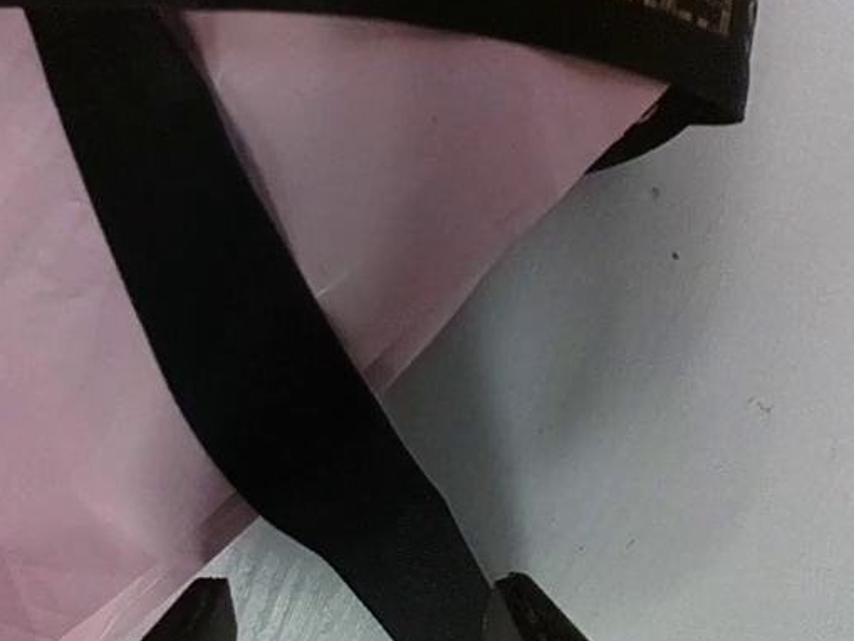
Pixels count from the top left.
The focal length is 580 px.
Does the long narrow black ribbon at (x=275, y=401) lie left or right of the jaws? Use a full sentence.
Relative to the gripper, the long narrow black ribbon at (x=275, y=401) is on the left.
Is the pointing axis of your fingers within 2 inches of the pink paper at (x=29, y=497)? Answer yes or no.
no
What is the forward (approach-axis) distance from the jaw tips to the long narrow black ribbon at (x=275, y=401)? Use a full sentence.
Along the gripper's pointing direction, the long narrow black ribbon at (x=275, y=401) lies ahead of the fingertips by 0.6 inches.
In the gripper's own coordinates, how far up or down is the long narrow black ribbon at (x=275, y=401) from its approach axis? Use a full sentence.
The vertical component of the long narrow black ribbon at (x=275, y=401)'s offset from the gripper axis, in the wrist image, is 1.4 inches up.
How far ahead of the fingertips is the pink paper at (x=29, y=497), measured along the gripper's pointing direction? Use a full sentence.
The along-axis distance from the fingertips to the pink paper at (x=29, y=497) works out to 0.4 inches.
